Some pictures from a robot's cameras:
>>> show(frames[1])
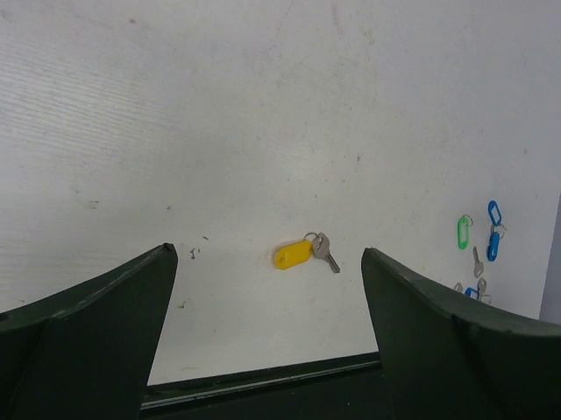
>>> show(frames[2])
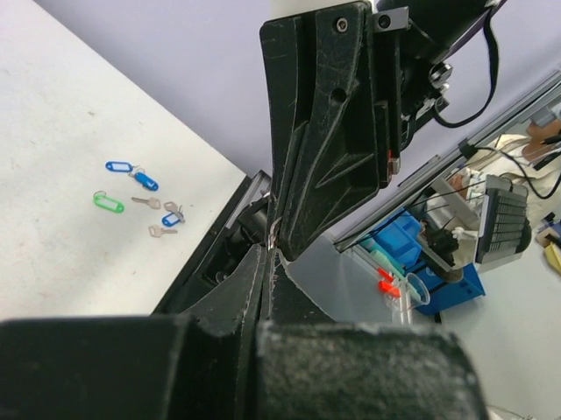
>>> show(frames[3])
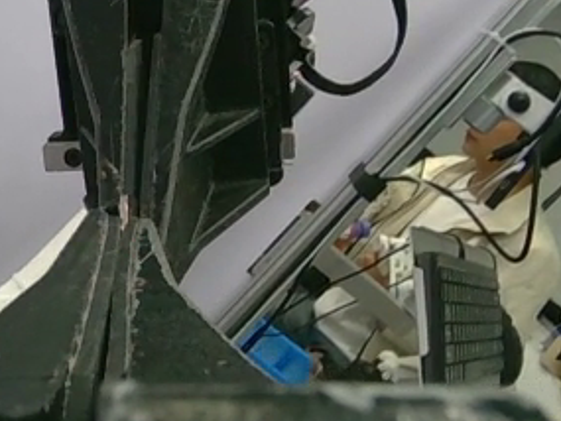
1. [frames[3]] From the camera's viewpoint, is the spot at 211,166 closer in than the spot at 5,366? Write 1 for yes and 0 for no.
0
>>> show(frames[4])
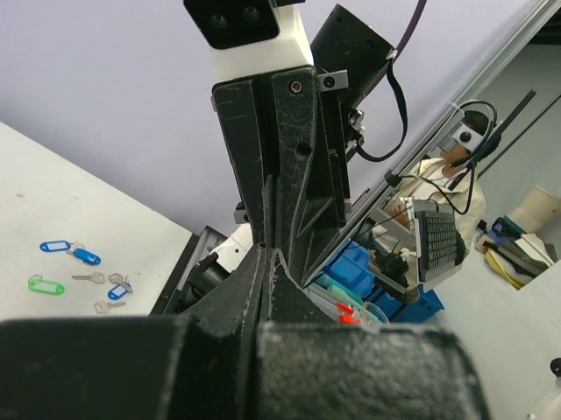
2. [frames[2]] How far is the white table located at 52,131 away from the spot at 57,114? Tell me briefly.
Straight line: 1.9 inches.
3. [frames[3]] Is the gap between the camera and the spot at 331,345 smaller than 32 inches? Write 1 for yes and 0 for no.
0
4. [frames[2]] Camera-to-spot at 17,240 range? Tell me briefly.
I'd estimate 17.6 inches.
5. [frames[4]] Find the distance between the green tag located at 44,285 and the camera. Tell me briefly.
Approximately 21.0 inches.
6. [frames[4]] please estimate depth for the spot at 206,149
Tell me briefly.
32.6 inches from the camera.
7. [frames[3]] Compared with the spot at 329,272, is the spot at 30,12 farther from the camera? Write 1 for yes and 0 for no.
0
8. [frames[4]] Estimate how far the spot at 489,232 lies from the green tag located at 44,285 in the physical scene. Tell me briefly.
roughly 121.8 inches
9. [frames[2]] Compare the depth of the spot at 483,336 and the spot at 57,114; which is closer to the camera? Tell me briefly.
The spot at 57,114 sits closer.
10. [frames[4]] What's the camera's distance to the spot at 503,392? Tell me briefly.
Estimated at 78.1 inches.
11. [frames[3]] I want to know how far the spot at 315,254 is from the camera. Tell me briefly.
Its depth is about 35.6 inches.
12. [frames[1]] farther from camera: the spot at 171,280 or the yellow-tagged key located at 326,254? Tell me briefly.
The yellow-tagged key located at 326,254 lies farther out.
